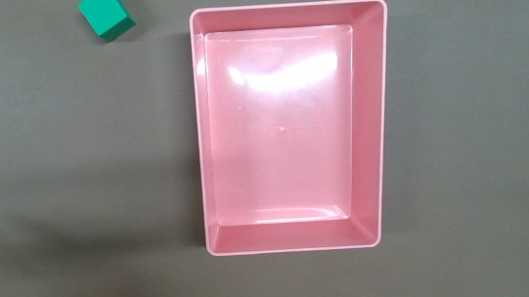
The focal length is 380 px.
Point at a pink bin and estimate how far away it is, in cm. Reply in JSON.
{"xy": [290, 75], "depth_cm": 56.3}
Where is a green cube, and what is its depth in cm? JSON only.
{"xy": [104, 10], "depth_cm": 49.9}
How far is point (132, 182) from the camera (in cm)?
60.3
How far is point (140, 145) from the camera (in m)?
0.590
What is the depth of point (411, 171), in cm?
59.6
